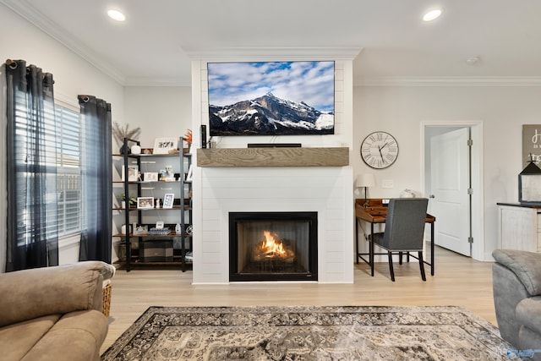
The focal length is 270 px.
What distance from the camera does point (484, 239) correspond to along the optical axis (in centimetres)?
396

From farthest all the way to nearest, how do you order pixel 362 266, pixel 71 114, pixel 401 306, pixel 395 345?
pixel 362 266
pixel 71 114
pixel 401 306
pixel 395 345

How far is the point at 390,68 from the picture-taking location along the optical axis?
356cm

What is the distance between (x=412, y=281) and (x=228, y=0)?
11.3 feet

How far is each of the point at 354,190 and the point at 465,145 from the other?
1917mm

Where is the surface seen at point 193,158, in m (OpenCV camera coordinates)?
(-0.89, -0.25, 3.12)

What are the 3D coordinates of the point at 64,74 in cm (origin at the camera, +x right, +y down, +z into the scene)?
(-216, -111, 285)

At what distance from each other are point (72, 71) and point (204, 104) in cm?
146

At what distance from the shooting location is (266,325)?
85.7 inches

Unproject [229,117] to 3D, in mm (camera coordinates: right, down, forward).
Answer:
(-467, -713, 3088)

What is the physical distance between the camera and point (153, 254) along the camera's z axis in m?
3.71

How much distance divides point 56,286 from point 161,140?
2637 mm

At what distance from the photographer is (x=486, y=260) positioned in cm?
391

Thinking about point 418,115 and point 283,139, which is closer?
point 283,139

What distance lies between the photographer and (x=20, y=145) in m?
2.21

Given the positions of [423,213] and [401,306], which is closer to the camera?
[401,306]

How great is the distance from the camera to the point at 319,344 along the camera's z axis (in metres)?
1.92

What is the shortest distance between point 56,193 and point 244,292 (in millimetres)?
2094

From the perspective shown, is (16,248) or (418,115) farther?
(418,115)

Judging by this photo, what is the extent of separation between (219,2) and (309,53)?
117cm

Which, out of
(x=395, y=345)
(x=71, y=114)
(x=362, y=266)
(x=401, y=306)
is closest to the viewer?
(x=395, y=345)

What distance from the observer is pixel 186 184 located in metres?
3.85

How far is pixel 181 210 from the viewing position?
3482 mm
